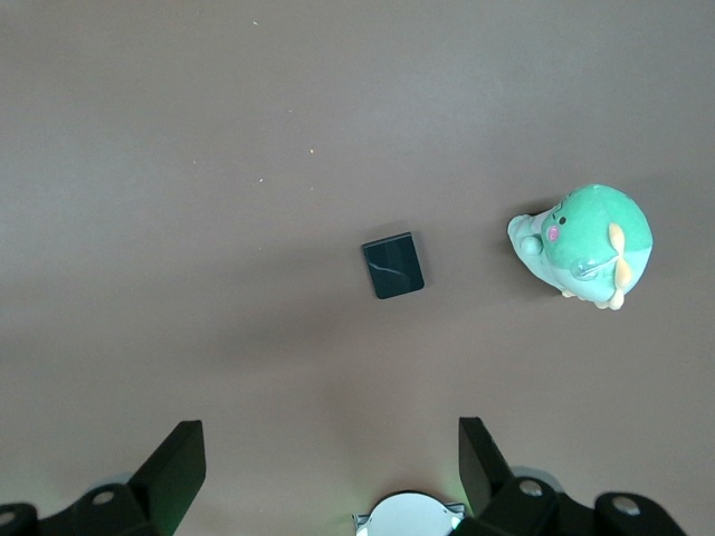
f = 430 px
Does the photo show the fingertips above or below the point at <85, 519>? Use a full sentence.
The fingertips appear above the point at <85, 519> in the photo.
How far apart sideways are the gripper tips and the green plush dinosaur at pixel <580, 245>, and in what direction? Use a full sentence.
The side-to-side move that centers the gripper on the green plush dinosaur at pixel <580, 245> is 23.4 cm right.
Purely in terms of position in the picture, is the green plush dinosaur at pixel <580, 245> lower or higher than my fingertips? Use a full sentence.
In the picture, the green plush dinosaur at pixel <580, 245> appears higher than the fingertips.
